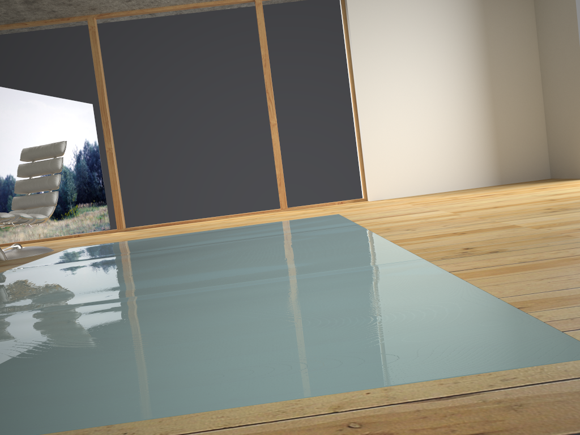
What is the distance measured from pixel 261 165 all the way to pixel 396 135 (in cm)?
157

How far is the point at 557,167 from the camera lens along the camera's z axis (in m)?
5.61

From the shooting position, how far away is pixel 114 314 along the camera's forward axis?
5.70ft

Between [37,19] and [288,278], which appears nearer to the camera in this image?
[288,278]

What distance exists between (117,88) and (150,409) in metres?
5.30

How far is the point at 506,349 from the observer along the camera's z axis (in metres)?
1.01

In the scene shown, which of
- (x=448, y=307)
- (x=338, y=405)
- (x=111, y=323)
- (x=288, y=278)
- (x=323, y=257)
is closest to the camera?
(x=338, y=405)

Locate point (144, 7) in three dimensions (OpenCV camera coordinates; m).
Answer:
(-1.62, -2.16, 5.57)

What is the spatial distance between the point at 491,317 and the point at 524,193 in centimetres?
344

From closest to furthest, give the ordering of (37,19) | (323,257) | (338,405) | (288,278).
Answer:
(338,405) → (288,278) → (323,257) → (37,19)

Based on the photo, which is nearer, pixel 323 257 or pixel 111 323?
pixel 111 323

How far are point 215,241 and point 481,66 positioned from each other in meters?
3.85

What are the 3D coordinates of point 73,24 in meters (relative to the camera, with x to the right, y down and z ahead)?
(-2.43, -1.99, 5.62)

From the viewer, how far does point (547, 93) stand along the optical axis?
5.62 m

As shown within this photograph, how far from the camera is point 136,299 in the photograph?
1.92 m

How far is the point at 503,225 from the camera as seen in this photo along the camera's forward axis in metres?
2.68

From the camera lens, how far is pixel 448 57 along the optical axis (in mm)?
5651

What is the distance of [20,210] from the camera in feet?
14.8

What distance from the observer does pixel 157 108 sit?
18.7 feet

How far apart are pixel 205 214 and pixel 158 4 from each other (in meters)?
2.38

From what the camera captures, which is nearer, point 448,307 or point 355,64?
point 448,307

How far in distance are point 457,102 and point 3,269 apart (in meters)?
4.74

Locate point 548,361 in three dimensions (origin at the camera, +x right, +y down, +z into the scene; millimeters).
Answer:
(480, 295, 932)
